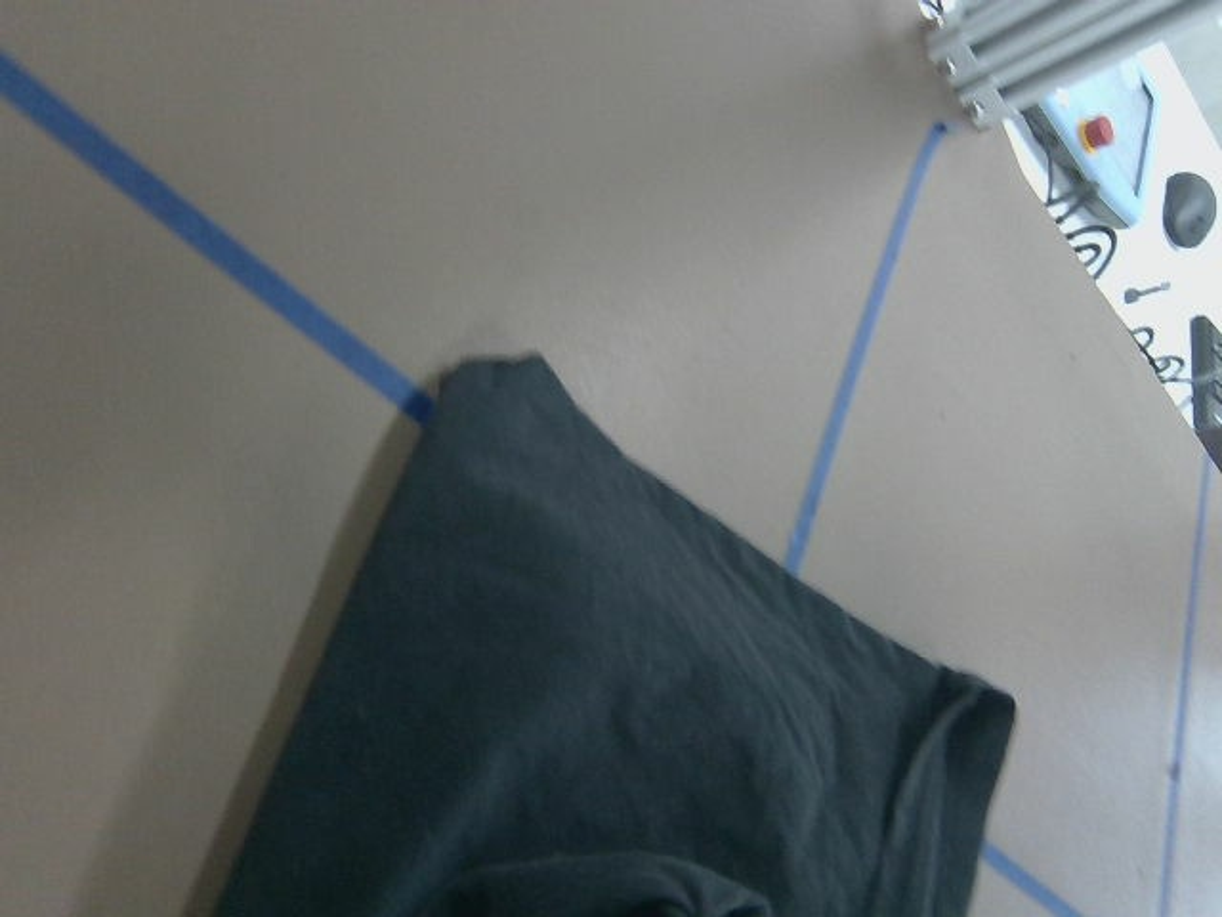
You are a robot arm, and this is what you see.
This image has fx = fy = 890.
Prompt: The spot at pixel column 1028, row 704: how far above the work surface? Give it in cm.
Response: 0.0

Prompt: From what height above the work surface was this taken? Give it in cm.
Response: 25.7

